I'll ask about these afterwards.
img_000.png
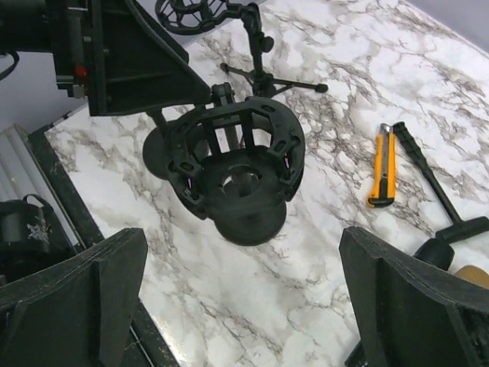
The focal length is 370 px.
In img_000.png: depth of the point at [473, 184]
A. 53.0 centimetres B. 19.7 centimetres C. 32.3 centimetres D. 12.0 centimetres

A

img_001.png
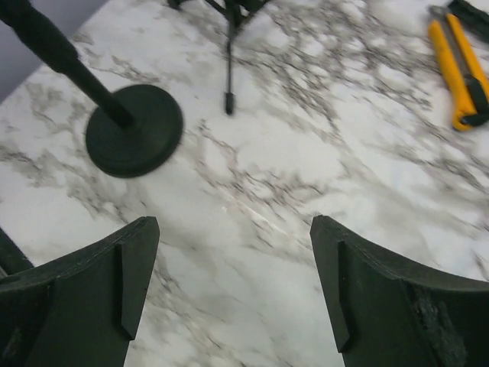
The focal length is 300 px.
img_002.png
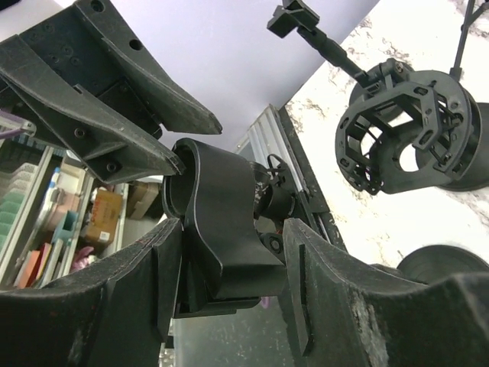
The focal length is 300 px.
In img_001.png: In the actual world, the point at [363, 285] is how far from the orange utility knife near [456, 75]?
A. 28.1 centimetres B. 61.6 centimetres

A

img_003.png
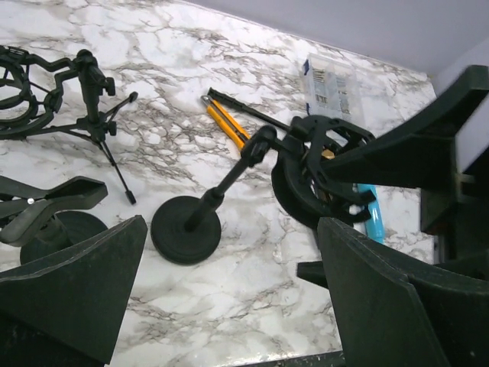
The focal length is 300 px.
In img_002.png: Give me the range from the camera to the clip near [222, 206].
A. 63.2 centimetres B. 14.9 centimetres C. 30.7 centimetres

B

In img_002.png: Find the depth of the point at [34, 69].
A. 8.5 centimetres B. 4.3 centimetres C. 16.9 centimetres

C

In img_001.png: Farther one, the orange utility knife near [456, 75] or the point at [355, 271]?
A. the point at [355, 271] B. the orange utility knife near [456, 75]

B

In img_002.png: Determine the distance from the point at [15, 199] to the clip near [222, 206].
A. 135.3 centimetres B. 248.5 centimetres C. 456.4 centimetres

B

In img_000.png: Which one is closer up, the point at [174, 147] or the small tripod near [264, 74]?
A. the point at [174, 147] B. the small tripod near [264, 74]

A

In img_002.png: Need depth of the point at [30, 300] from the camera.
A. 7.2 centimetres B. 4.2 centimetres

B

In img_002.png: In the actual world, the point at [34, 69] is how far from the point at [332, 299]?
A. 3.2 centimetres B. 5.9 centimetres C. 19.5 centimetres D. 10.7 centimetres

C

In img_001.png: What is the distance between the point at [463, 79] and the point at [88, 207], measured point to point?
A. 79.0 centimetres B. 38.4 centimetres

B

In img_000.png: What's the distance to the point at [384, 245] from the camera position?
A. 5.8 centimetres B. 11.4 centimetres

B

